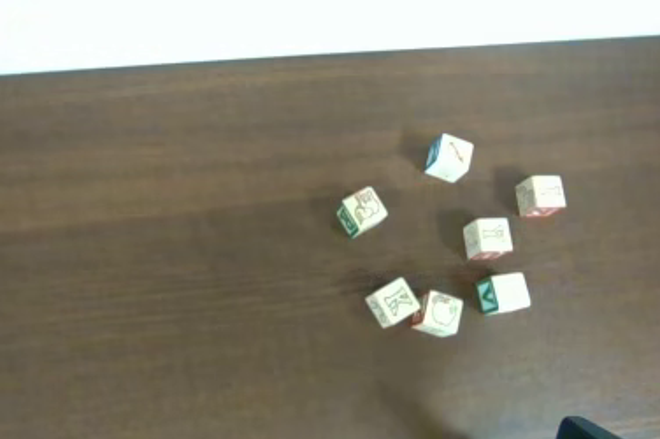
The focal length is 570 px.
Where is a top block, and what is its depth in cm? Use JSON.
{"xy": [451, 151], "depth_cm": 52.0}
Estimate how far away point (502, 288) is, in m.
0.493
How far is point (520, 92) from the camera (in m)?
0.590
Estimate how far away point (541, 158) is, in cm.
57.2
